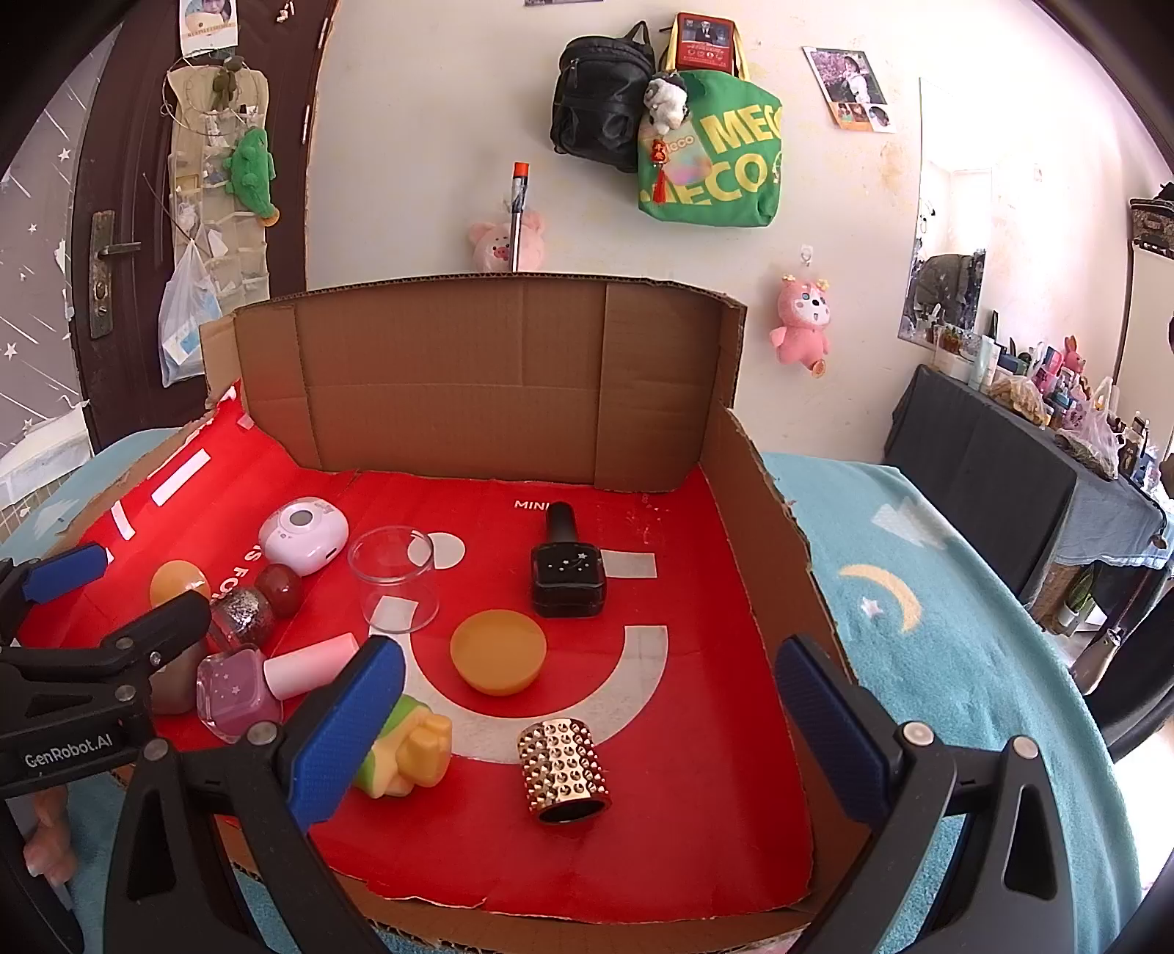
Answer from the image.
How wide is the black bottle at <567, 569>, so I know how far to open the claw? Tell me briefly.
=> Just about 3.4 cm.
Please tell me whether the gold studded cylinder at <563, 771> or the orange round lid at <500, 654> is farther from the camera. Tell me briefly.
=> Probably the orange round lid.
